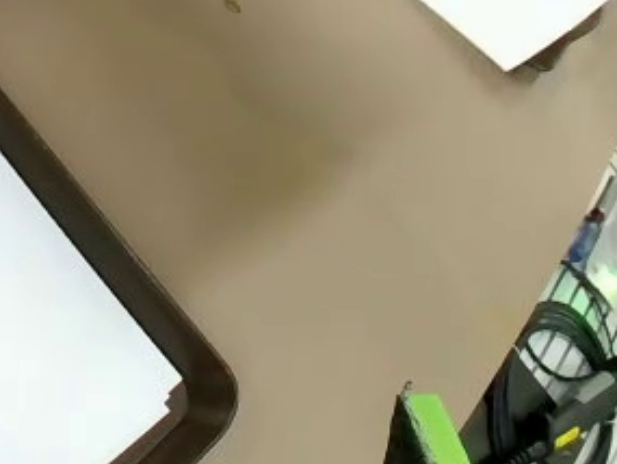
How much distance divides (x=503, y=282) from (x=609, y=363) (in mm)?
327

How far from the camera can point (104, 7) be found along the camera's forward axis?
530 mm

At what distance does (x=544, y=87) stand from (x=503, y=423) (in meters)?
0.346

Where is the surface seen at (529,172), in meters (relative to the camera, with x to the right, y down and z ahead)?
(0.212, -0.054, 0.724)

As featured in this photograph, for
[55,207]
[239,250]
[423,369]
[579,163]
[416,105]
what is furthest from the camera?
[579,163]

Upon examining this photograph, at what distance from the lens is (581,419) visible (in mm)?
823

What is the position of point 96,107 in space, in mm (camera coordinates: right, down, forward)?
(-141, -84, 505)

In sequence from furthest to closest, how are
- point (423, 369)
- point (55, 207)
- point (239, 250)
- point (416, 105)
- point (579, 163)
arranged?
point (579, 163)
point (416, 105)
point (423, 369)
point (239, 250)
point (55, 207)

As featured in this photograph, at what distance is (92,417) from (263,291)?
0.150 meters

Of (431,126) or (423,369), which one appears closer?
(423,369)

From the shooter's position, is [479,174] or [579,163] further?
[579,163]

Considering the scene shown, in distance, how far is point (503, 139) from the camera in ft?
2.349

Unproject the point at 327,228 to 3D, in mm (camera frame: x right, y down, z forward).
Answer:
(15, -2, 578)

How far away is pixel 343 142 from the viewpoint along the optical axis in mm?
609

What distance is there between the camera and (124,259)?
1.531 ft

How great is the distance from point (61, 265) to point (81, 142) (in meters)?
0.087

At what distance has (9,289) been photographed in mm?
438

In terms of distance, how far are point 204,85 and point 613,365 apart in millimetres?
620

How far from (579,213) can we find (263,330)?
0.385 m

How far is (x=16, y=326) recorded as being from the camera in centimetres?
43.5

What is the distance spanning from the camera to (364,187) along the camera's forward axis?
608 millimetres

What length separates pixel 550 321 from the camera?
2.921 feet

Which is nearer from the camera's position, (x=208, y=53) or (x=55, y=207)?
(x=55, y=207)
